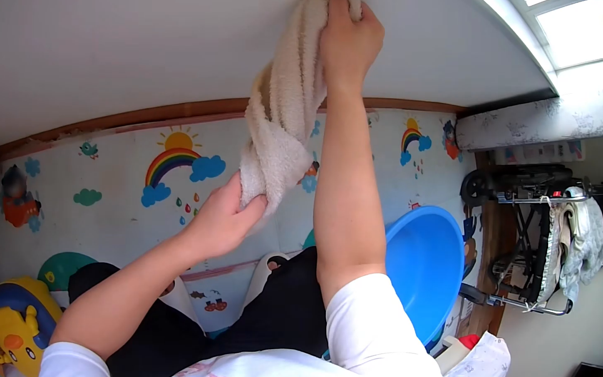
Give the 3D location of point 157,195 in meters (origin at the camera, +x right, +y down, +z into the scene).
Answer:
(-0.356, 0.020, 0.564)

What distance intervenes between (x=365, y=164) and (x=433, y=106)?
2.797ft

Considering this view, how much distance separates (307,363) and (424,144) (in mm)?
982

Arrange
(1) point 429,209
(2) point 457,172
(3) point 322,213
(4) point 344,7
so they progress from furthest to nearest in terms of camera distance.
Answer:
(2) point 457,172
(1) point 429,209
(3) point 322,213
(4) point 344,7

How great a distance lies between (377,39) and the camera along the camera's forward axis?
0.231 metres

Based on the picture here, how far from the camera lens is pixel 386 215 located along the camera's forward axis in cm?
88.0

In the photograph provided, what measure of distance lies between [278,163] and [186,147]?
1.374 feet

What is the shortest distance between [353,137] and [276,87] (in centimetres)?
10.7

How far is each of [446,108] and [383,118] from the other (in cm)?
37.2

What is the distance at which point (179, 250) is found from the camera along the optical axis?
24.1 cm

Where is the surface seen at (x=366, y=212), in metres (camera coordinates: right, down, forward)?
(0.074, 0.027, 0.279)

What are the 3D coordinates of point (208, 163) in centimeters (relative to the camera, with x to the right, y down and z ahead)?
(-24.0, -6.5, 62.6)

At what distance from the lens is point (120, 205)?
523mm

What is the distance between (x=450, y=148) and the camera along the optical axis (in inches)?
41.49

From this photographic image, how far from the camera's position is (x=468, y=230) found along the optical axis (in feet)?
3.711

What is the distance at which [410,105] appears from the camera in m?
0.872

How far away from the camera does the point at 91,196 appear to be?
49.6 centimetres

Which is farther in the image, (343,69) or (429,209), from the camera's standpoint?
(429,209)

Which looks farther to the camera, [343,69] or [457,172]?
[457,172]

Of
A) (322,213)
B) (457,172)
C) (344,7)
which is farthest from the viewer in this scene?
(457,172)

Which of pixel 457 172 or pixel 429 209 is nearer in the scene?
pixel 429 209

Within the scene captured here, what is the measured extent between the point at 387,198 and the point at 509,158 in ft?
3.599

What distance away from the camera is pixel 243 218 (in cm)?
27.0
